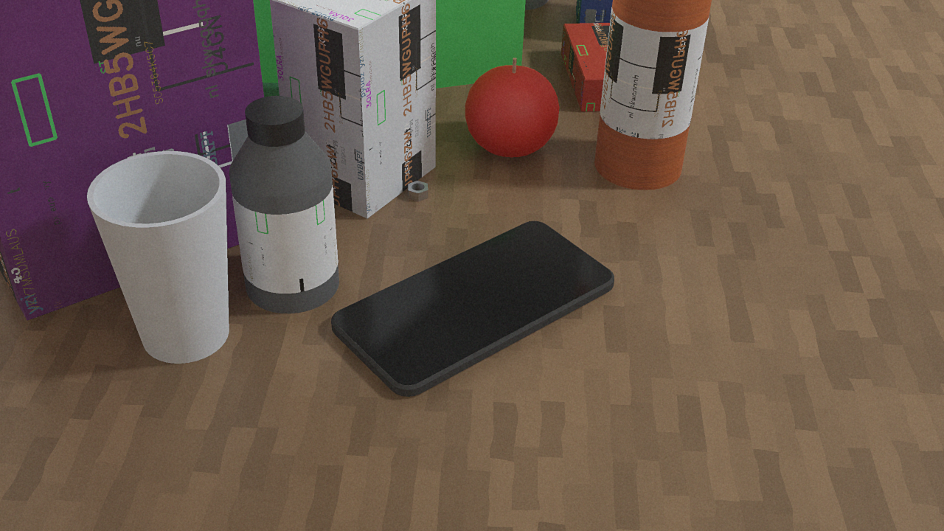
Estimate depth: the bottle at (x=284, y=210).
=> Maybe 55.7 cm.
What's the camera's distance to the nut at (x=417, y=191)?
=> It's roughly 68.8 cm from the lens.
Depth of the cup at (x=168, y=254) from the viewer?
=> 51.3 cm, roughly.
By how much does the camera's distance to the spot at pixel (x=798, y=148) exceed its distance to the spot at pixel (x=153, y=255)?
=> The spot at pixel (x=798, y=148) is farther by 24.1 cm.
Is the phone at (x=470, y=307) less than 30 cm away from where the picture was taken?
=> no
